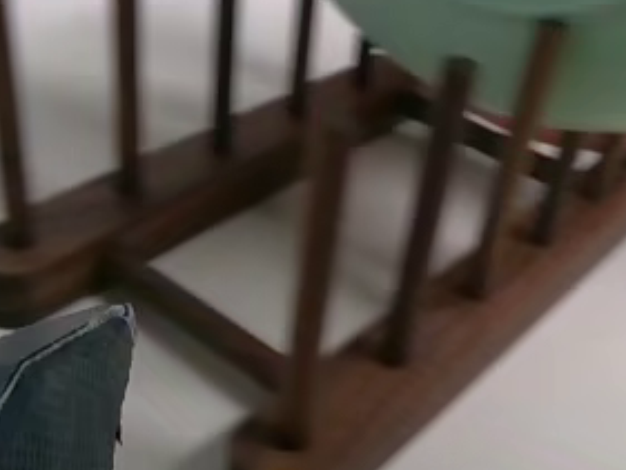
**Kindly provide the distance between the surface at (x=170, y=328) and the surface at (x=197, y=370). Measure in m. Leave out the unit.**
0.017

**How far does the camera sit from the surface at (x=468, y=399) (m)? Leave out the unit.**
0.236

**0.33 m — is the surface at (x=488, y=395) closer than that to the camera? Answer yes or no.**
Yes

**If I drew a straight line from the surface at (x=121, y=30) to the surface at (x=384, y=335), how long would it be (m)? Leave out the unit.**
0.106

**What is the distance between the camera and the surface at (x=123, y=226) (m)? Leave out the unit.**
0.254

**Depth of the surface at (x=121, y=30) from the viewer (m)? Leave out the unit.**
0.237

